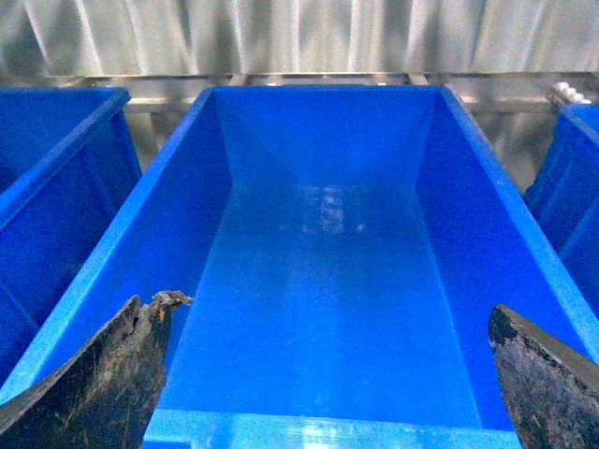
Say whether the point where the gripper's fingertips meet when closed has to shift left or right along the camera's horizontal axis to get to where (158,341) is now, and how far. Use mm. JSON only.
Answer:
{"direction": "left", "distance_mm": 43}

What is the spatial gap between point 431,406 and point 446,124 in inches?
14.15

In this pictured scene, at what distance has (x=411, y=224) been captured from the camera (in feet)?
1.867

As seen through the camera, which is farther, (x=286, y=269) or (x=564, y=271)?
(x=286, y=269)

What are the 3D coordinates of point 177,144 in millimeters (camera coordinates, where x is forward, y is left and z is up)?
(440, 145, 100)

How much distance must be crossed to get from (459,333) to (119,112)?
525 millimetres

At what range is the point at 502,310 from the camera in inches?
3.62

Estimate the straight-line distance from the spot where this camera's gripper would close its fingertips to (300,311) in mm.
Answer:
357

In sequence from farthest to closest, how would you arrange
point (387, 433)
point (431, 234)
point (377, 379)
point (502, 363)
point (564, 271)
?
point (431, 234) → point (377, 379) → point (564, 271) → point (387, 433) → point (502, 363)

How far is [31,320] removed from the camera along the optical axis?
13.67 inches

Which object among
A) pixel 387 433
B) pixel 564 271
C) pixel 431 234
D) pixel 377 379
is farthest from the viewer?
pixel 431 234

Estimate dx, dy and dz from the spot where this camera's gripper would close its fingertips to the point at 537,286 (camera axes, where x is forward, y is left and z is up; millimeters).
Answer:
(168, -165, -19)

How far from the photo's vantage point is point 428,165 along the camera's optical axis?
576mm

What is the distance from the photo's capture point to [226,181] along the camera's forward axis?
2.059 feet

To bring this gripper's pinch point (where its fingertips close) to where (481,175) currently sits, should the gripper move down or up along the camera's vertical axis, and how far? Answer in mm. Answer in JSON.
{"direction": "up", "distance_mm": 78}

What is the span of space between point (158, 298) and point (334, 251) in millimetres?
442

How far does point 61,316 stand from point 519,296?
1.078ft

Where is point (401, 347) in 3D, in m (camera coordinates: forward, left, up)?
(0.407, -0.112, -0.130)

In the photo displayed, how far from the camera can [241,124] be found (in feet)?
1.984

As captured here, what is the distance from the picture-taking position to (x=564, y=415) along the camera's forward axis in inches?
2.84

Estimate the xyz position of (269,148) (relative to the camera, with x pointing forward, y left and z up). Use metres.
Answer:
(0.623, 0.051, 0.135)

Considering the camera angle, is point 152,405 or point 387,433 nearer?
point 152,405

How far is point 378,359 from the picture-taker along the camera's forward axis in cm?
39.7

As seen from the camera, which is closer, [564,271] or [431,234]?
[564,271]

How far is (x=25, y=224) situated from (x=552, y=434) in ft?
1.358

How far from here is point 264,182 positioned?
65.7 centimetres

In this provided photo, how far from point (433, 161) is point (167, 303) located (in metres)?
0.525
